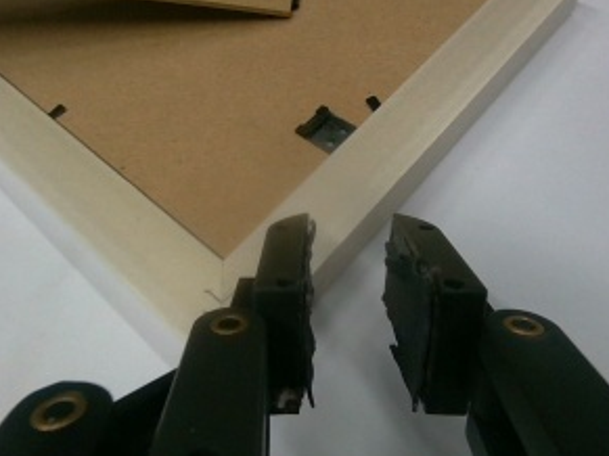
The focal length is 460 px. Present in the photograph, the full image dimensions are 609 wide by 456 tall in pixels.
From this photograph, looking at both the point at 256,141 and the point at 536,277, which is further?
the point at 256,141

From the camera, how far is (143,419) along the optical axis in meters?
0.064

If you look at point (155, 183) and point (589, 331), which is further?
point (155, 183)

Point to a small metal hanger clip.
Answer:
(323, 126)

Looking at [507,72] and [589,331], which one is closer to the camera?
[589,331]

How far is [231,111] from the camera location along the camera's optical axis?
0.174 m

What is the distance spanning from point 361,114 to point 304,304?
0.347 feet

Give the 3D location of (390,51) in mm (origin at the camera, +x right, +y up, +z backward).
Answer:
(33, 69, -178)

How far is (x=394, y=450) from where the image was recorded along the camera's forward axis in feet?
0.382

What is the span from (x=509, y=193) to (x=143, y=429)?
0.133 m

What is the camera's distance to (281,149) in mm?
161

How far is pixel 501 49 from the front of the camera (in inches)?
6.15

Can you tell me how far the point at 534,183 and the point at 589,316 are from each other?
0.047 m

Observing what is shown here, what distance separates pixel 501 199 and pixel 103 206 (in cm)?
12.5

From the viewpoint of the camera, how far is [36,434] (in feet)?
0.173

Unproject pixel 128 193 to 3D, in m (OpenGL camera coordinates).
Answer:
(-0.052, 0.010, -0.135)

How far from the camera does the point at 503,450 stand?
5.9cm

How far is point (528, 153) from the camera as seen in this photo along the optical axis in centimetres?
15.9
